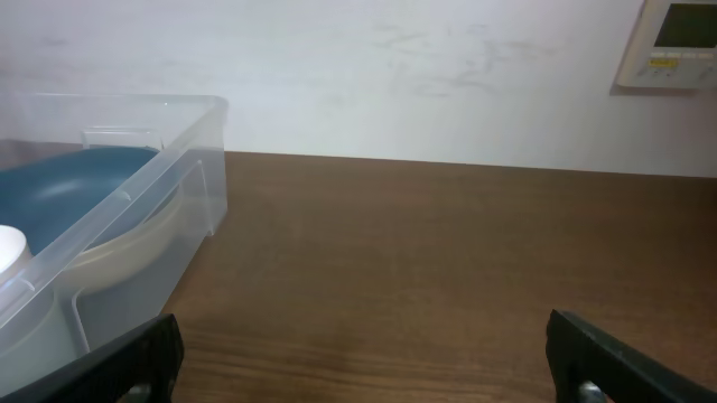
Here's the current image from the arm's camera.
**In this picture, how far from the camera is the surface at (606,122)?**
~55.9 centimetres

**how far between the surface at (495,132) and the control panel at (669,41)**
~24.2 centimetres

**Relative to the camera, is the surface at (362,375) nearer than the control panel at (669,41)?**
Yes

**What depth does the camera see the surface at (562,375) at?**
~8.2 centimetres

**Which is nearer to us in this shot, the surface at (420,299) or the surface at (707,152)?**
The surface at (420,299)

**depth check: the surface at (22,320) vs the surface at (495,132), which is farther**
The surface at (495,132)

